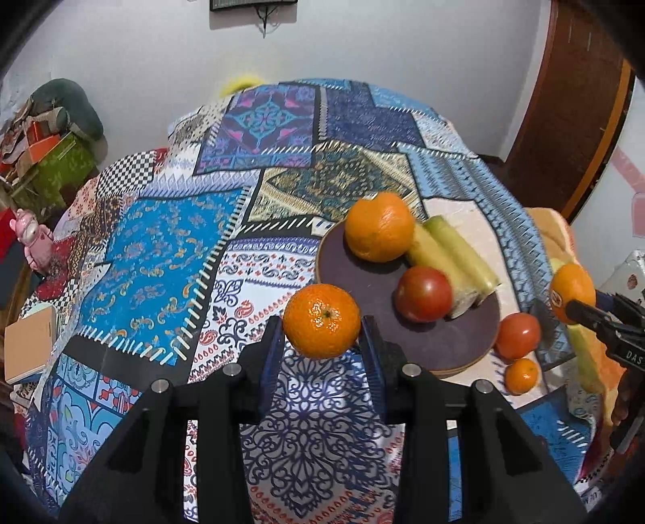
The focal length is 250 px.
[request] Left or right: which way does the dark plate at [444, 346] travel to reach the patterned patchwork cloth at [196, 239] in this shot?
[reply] Left
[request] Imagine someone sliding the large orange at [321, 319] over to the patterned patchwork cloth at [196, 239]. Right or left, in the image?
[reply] Left
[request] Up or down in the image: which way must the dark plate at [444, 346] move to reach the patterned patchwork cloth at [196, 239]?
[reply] Up
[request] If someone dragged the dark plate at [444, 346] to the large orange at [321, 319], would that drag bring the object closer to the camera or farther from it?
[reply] Closer
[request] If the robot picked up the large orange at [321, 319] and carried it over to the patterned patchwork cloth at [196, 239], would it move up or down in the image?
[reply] Up
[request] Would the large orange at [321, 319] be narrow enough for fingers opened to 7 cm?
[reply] Yes
